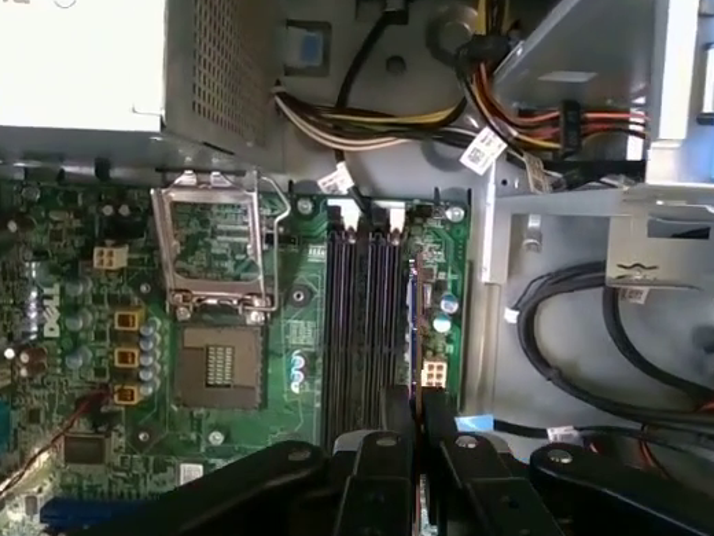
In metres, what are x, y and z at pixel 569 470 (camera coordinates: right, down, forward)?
(0.041, 0.039, 0.103)

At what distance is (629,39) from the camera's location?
0.149 m

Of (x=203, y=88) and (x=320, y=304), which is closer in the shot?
(x=203, y=88)

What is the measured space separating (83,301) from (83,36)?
181 mm

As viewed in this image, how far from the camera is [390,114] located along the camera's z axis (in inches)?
10.25

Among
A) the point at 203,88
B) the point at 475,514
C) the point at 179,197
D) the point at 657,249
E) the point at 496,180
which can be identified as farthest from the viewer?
the point at 496,180

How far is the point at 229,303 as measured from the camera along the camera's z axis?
0.851 ft

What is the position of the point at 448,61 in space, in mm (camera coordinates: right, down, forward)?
(44, -100, 259)

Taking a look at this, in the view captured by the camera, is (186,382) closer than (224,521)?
No

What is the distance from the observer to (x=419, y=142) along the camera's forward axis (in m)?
0.263

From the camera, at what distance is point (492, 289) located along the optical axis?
274 millimetres

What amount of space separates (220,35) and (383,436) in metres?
0.118

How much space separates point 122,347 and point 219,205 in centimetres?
8.2

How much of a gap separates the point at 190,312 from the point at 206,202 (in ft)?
0.187

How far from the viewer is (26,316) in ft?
0.883

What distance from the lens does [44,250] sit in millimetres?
264

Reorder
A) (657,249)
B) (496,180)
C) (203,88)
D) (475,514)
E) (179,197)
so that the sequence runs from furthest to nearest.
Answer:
1. (496,180)
2. (179,197)
3. (657,249)
4. (203,88)
5. (475,514)

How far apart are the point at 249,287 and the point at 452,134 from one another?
120 mm

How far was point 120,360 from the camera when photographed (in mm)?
264

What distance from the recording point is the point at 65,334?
0.269 m

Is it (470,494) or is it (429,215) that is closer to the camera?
(470,494)

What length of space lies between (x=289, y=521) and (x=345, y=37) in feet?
0.731

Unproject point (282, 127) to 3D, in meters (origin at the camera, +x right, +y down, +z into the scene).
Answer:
(-0.035, -0.067, 0.256)
